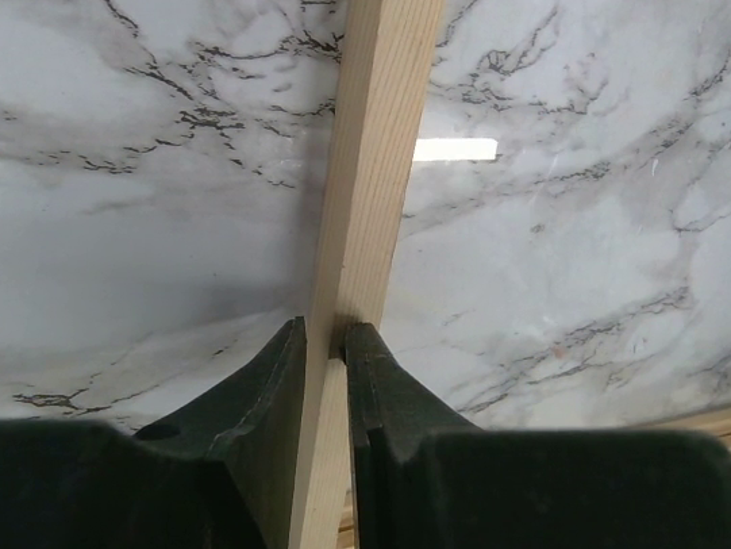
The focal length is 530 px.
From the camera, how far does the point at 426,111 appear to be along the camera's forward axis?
148 mm

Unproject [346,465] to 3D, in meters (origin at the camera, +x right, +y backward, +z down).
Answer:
(-0.006, -0.179, 0.065)

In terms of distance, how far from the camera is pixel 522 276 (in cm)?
19.5

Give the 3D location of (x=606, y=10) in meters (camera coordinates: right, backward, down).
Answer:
(0.070, -0.153, -0.077)

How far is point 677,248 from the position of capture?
0.223 meters

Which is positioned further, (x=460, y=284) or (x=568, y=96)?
(x=460, y=284)

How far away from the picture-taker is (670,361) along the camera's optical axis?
0.877 feet

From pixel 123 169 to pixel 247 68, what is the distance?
0.126 ft

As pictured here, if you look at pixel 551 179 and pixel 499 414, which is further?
pixel 499 414

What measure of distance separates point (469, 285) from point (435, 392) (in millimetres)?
49

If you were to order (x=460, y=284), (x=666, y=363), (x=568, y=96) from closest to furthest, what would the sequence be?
(x=568, y=96) < (x=460, y=284) < (x=666, y=363)

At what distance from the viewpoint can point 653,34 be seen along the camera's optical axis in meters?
0.164

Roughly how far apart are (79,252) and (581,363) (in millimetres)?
205

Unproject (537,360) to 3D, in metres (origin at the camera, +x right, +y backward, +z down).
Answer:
(0.072, -0.224, 0.036)

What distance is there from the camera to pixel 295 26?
0.406 ft

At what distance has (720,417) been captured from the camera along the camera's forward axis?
12.43 inches

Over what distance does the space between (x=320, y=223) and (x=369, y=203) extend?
0.92 inches

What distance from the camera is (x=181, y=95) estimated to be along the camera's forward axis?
0.122 metres

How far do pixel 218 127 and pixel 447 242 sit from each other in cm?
8.2

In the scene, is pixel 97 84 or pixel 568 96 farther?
pixel 568 96

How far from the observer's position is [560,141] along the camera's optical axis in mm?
171

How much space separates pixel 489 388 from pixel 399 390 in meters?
0.137

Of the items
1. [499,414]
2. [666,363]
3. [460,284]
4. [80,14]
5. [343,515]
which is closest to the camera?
[80,14]
